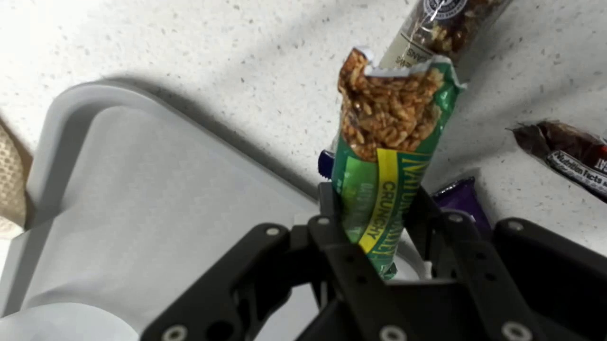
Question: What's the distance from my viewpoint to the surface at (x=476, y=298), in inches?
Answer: About 3.1 inches

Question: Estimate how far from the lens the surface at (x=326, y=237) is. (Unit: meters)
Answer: About 0.114 meters

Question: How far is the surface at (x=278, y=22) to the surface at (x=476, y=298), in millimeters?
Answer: About 163 millimeters

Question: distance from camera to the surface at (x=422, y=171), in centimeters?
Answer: About 13.4 centimeters

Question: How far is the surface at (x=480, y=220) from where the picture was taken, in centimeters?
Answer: About 22.1 centimeters

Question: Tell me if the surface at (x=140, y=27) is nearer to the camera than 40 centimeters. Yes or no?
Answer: Yes

